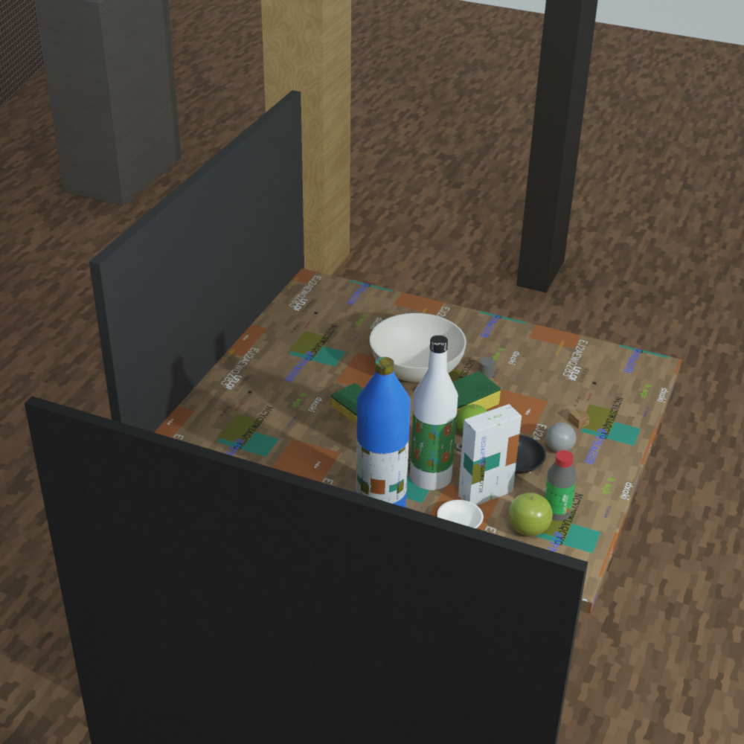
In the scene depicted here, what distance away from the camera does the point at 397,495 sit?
6.804ft

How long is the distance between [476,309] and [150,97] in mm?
1574

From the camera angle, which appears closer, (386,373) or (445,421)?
(386,373)

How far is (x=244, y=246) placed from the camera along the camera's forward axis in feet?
8.046

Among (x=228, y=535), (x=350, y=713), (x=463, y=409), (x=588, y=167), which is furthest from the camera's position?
(x=588, y=167)

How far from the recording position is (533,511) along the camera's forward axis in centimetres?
203.4

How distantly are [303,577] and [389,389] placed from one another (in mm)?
332

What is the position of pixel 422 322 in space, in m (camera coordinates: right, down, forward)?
(0.104, -0.102, 2.503)

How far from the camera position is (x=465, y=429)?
6.753 ft

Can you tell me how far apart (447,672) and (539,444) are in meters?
0.541

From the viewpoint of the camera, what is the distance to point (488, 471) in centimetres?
209.9

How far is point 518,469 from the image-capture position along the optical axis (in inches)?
87.01

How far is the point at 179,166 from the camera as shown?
195.31 inches

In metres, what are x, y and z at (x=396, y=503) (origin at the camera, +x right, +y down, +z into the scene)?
(0.043, 0.227, 2.085)

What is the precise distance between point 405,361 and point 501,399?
0.221 metres

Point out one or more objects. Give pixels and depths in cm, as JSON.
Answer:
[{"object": "bottle", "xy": [383, 436], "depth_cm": 198.4}, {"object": "block", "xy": [579, 418], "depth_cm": 230.5}]

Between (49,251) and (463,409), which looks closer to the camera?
(463,409)

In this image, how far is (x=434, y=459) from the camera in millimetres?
2124
